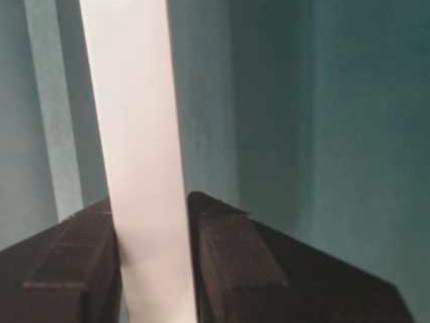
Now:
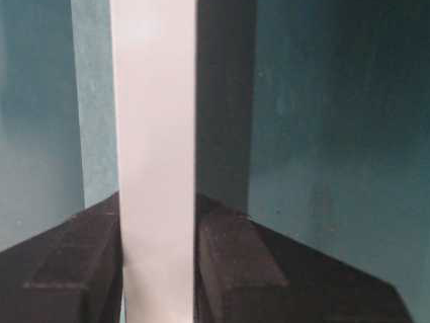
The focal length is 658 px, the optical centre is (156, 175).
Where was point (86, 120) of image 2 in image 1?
[33, 34]
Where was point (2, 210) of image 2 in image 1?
out of view
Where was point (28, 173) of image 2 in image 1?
out of view
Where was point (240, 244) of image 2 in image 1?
on the gripper
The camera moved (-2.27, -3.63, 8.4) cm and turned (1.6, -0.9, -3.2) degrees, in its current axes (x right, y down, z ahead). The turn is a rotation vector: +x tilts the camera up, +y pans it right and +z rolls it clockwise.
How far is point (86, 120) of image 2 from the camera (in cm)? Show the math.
Match in image 1: (33, 34)
Lens distortion: small
Corrected for the turn = (33, 34) rotated by (-1.6, 0.9, 3.2) degrees = (52, 47)
Disparity in y = 47 - 120 = -73 px
Pixels from centre = 47 - 175 = -128 px
Depth = (focal length × move down - pixels from centre × move ahead) / disparity = (658 × (-3.63) - (-128) × 8.4) / (-73) = (-2388.54 - (-1075.2)) / (-73) = -1313.34 / (-73) = 18.0 cm
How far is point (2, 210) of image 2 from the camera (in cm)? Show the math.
Match in image 1: out of view, so can't triangulate
Estimated depth ≈ 18.9 cm
